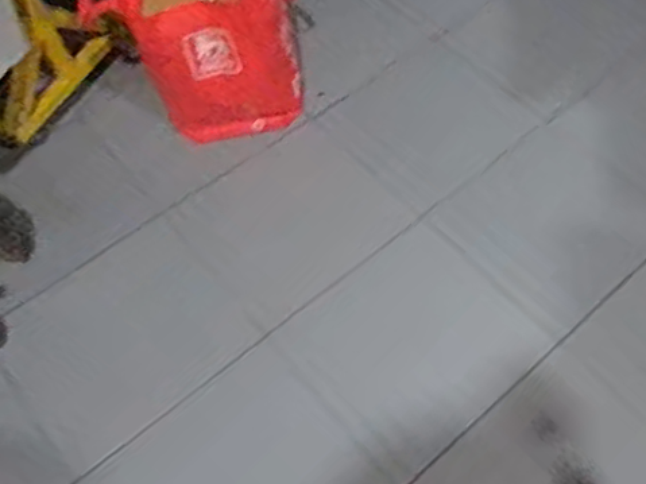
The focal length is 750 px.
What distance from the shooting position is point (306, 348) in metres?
1.642

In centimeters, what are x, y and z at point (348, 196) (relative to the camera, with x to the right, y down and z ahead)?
(7.4, -12.0, 194.6)

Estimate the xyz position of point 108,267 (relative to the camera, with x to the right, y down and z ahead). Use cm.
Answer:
(-45.3, 5.0, 178.4)

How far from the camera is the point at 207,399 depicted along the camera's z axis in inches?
61.58

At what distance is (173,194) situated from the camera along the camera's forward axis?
1833mm

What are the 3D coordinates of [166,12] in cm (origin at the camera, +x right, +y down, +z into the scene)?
(-34.0, -52.0, 175.8)

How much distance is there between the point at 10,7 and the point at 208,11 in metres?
0.390

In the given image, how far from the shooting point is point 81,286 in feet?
5.753

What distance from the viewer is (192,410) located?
155.8cm

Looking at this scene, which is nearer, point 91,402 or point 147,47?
point 91,402

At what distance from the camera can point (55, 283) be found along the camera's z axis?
1.742m

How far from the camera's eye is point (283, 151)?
1.911 meters

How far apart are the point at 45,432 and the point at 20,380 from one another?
0.372 feet

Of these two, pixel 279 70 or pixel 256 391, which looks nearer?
pixel 256 391

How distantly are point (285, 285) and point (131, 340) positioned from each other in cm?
35.8

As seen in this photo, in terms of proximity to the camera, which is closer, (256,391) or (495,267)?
(256,391)

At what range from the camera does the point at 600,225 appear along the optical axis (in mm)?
1806

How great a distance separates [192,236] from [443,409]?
71.4 centimetres

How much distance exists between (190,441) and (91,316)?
39.1cm

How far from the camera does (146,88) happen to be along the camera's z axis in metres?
1.912

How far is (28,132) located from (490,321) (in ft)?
3.768
